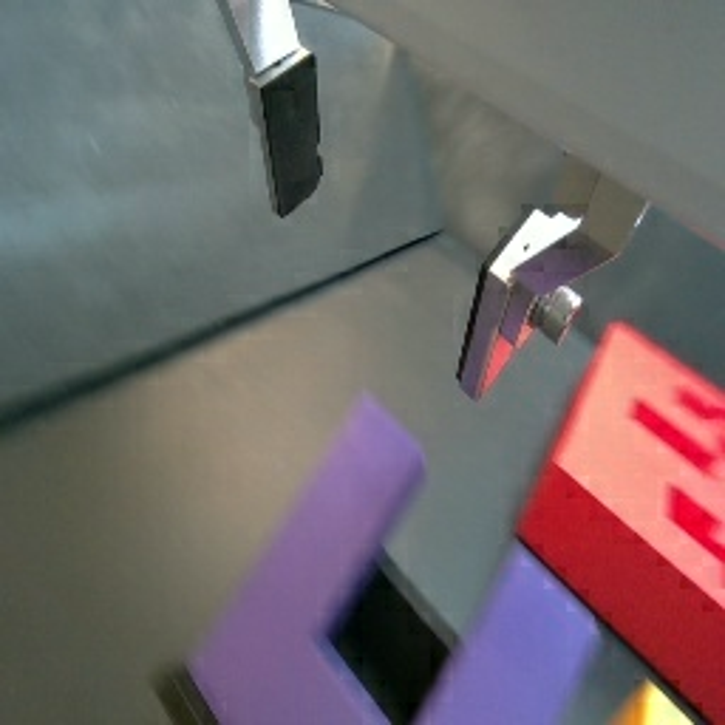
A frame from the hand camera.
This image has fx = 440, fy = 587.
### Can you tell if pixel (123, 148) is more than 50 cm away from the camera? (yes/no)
no

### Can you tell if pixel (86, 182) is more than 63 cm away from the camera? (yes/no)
no

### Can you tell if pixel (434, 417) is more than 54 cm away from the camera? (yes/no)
no

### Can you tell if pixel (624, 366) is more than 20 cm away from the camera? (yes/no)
yes

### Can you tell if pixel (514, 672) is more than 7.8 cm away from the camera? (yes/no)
yes

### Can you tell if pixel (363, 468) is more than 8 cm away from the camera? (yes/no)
yes

